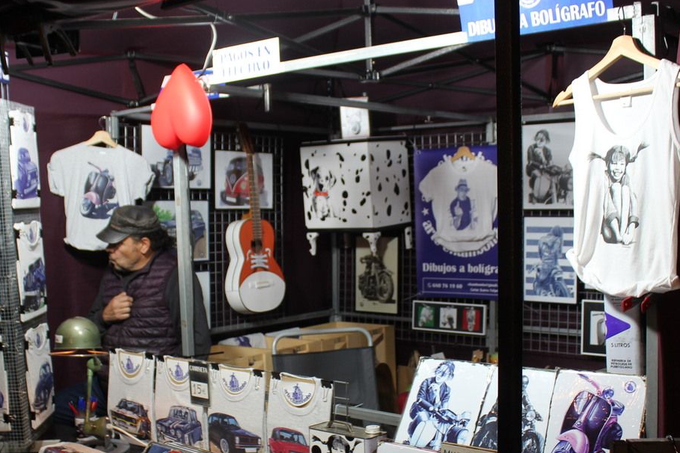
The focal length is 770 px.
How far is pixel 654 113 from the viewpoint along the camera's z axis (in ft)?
8.24

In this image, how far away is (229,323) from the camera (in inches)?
218

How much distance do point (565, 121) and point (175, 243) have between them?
8.74 ft

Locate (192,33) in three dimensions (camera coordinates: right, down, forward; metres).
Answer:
(-1.04, -1.36, 5.53)

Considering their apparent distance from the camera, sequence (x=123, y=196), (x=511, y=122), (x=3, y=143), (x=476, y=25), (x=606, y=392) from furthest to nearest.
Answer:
(x=123, y=196) > (x=3, y=143) > (x=476, y=25) > (x=606, y=392) > (x=511, y=122)

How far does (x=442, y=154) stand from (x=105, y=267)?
2482 mm

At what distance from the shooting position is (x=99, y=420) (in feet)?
11.1

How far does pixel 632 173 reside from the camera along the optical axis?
8.55 feet

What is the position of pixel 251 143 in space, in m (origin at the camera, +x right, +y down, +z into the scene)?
(-0.63, -0.59, 5.51)

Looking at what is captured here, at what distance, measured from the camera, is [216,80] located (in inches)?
138

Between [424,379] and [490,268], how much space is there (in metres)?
2.83

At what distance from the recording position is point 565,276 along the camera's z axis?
5210mm

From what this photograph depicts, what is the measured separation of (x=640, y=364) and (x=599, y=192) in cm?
62

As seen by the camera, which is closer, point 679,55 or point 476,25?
point 679,55

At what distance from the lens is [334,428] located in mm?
2534

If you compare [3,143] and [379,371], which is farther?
[379,371]

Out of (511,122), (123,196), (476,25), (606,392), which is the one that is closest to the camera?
(511,122)

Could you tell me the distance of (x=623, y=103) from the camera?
275 centimetres

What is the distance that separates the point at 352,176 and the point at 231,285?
1190 millimetres

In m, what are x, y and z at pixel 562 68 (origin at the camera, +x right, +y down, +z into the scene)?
(1.61, -1.14, 5.73)

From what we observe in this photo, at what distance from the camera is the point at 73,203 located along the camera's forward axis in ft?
16.2

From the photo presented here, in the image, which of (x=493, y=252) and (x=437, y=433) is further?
(x=493, y=252)

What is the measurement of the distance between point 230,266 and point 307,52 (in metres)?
1.90
